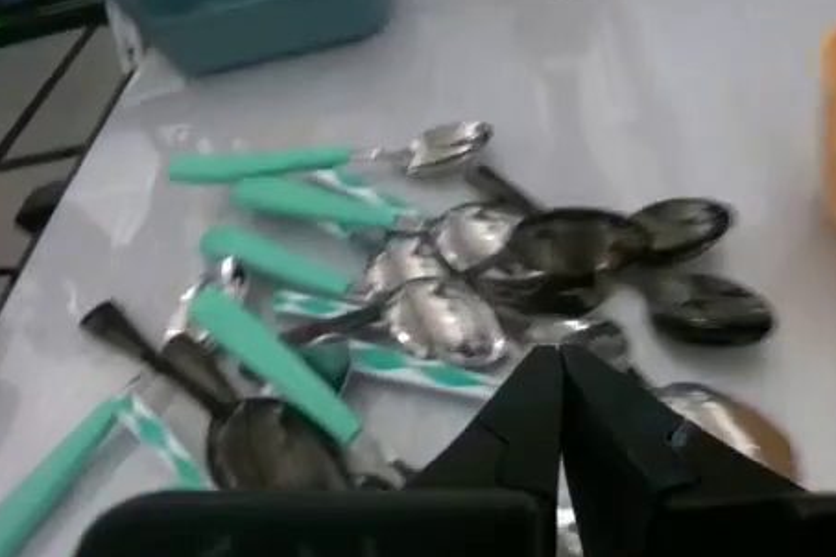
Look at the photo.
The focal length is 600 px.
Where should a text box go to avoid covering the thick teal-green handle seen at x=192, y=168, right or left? Right.
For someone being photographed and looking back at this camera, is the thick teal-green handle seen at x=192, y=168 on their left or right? Right.
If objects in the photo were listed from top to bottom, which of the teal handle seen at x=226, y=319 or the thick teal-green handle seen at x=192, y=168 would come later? The teal handle.
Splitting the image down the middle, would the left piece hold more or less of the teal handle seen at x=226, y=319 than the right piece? More.
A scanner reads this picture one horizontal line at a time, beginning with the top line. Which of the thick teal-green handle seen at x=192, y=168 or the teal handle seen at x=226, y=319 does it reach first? The thick teal-green handle.
